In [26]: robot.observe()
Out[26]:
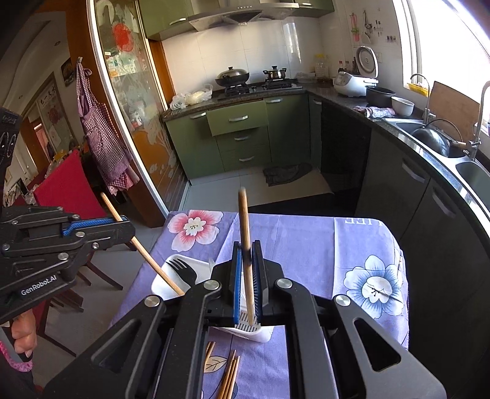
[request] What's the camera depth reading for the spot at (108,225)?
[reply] 0.114 meters
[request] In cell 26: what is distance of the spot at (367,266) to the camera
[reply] 0.308 meters
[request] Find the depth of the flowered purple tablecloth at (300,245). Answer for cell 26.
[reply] 0.386 meters
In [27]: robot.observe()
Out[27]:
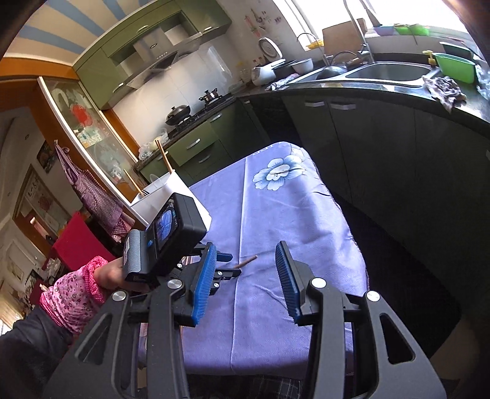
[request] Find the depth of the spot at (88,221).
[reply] 1.713 meters
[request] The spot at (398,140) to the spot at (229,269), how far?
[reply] 0.594 meters
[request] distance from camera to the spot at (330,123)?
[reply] 0.713 meters
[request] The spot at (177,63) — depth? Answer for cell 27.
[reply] 1.772 meters
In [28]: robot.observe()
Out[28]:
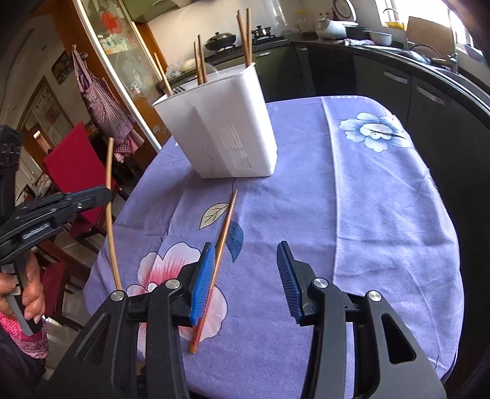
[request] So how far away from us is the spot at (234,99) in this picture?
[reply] 0.186 meters
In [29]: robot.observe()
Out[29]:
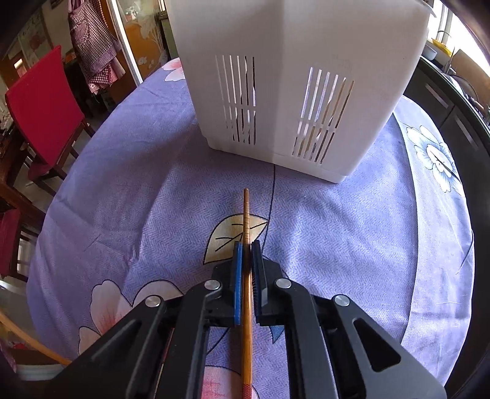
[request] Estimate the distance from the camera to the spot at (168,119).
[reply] 0.202 meters
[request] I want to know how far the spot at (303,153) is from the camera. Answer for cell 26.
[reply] 1.762 meters
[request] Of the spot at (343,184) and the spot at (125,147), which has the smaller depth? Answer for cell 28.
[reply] the spot at (343,184)
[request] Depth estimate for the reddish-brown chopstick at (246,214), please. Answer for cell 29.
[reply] 0.137 meters
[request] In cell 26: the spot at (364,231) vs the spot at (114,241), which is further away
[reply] the spot at (364,231)
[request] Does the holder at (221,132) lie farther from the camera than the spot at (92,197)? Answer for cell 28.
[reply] yes
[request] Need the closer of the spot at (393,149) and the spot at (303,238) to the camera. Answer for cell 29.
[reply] the spot at (303,238)
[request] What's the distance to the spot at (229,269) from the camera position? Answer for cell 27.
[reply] 0.289 meters
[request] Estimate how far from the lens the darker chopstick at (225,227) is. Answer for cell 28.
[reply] 0.243 meters
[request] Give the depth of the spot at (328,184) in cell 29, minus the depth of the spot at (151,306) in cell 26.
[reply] 0.089 meters
